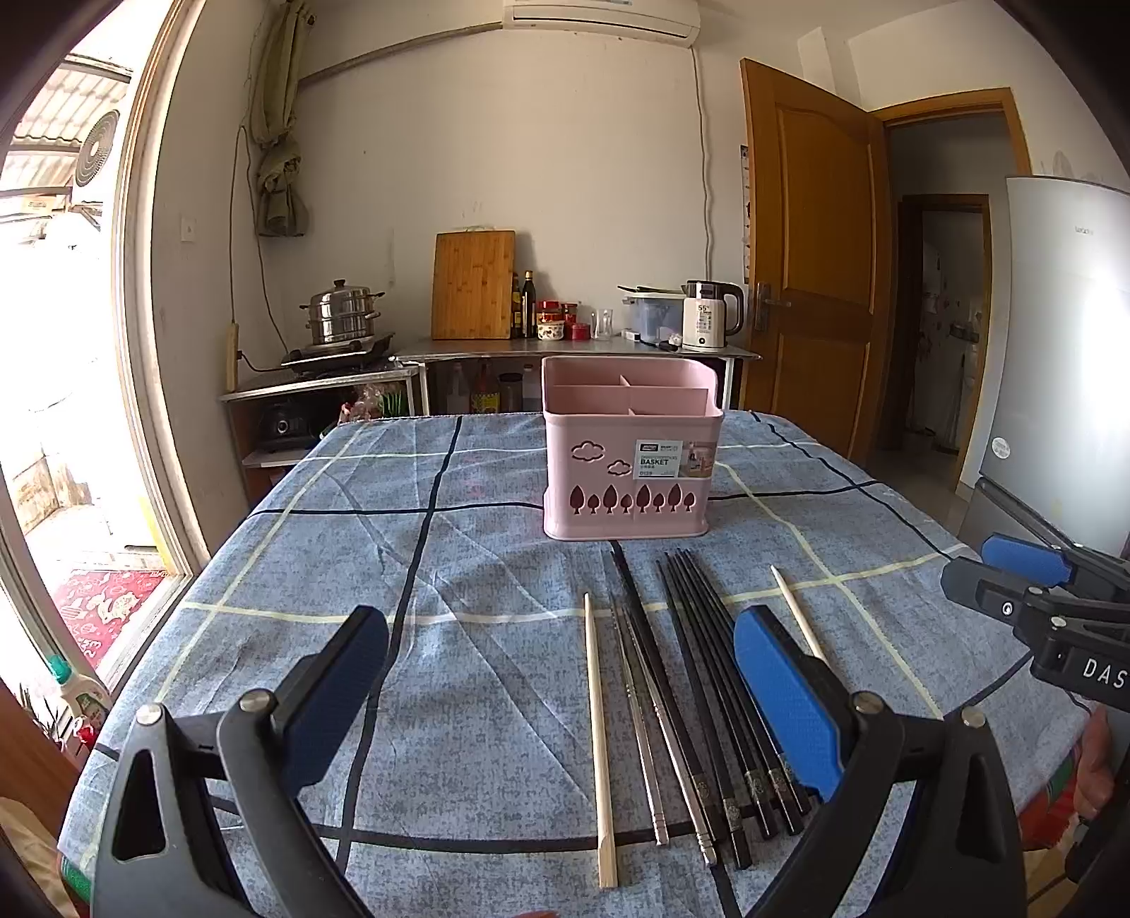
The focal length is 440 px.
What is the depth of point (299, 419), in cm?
133.5
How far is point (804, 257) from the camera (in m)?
1.279
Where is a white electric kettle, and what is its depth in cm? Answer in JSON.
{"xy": [708, 316], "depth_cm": 126.8}
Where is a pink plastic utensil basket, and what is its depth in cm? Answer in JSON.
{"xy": [633, 452], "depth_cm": 34.1}
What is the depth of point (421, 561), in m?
0.332
